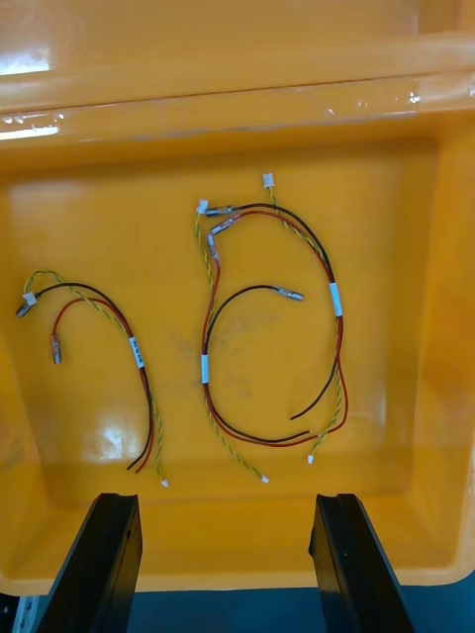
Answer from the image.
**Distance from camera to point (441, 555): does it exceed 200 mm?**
yes

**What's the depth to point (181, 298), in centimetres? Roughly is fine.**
approx. 27 cm

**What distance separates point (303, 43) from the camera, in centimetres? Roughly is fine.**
approx. 22 cm

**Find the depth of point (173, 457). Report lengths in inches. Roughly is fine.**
approx. 12 in

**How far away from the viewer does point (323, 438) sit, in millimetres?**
approx. 302 mm

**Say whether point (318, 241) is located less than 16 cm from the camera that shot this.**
no

